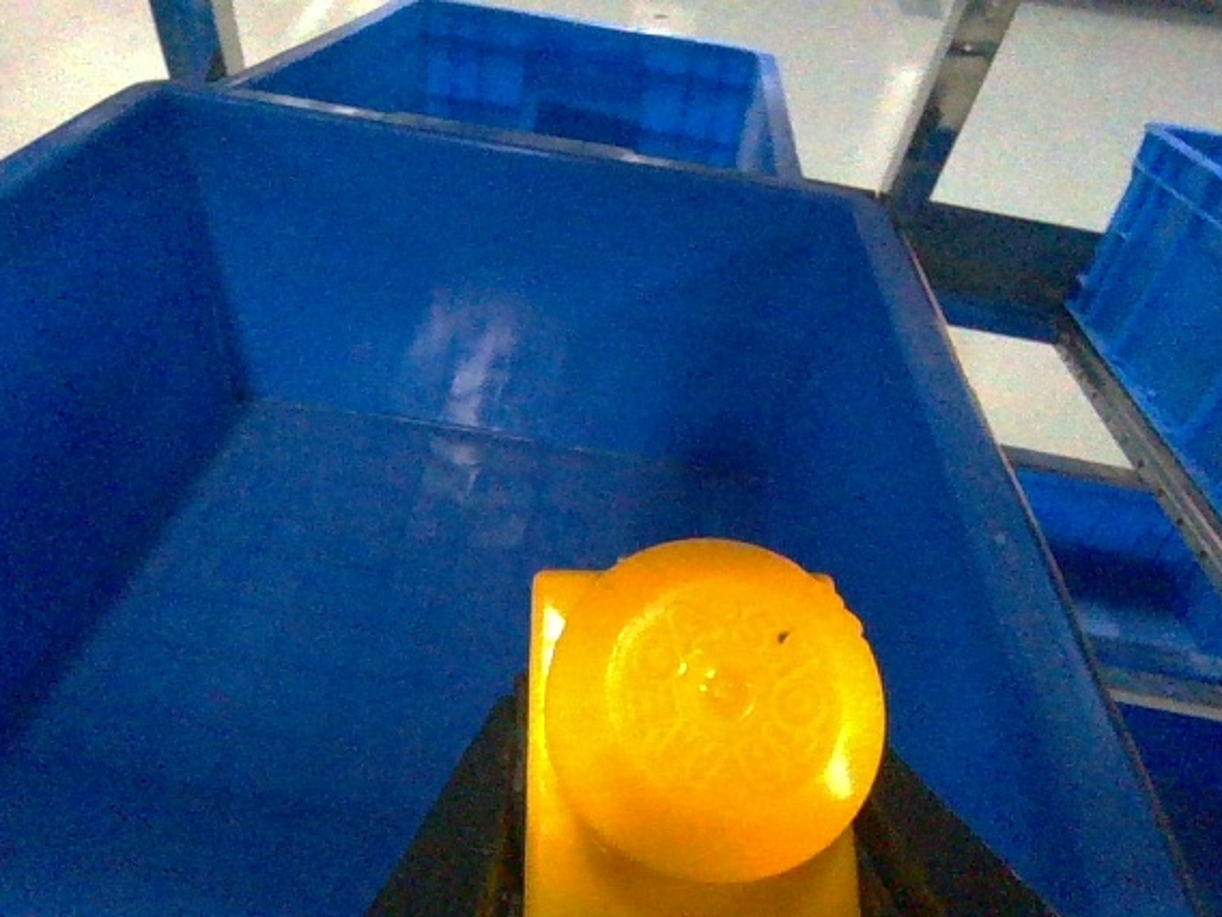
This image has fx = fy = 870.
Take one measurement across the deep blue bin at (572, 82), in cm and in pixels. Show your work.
Physical size ≈ 33.6 cm
Opposite edges: (313, 41), (785, 117)
Apparent size = √((785 − 313)² + (117 − 41)²) = 478 px
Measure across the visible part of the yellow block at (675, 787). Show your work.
Physical size ≈ 2.9 cm
Opposite edges: (529, 784), (866, 793)
Apparent size = √((866 − 529)² + (793 − 784)²) = 337 px
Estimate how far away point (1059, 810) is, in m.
0.170
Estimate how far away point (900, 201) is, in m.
0.811
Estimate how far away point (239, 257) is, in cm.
45.8
